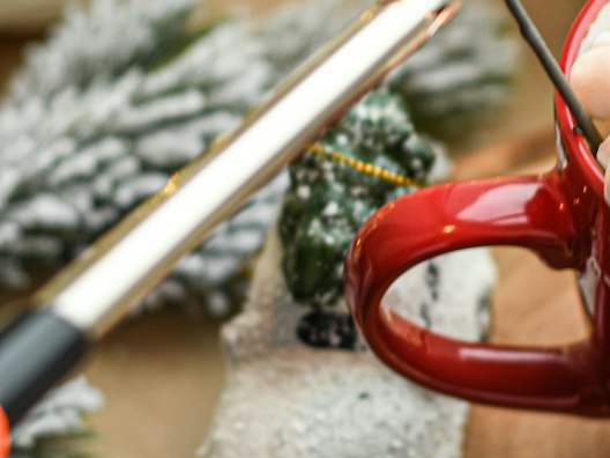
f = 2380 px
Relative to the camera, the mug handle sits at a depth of 46.4 cm.
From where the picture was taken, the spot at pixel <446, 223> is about 43.0 cm away.
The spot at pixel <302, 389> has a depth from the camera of 48.1 cm.
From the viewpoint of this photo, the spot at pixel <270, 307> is 48.5 cm away.
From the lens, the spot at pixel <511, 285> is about 53.3 cm away.
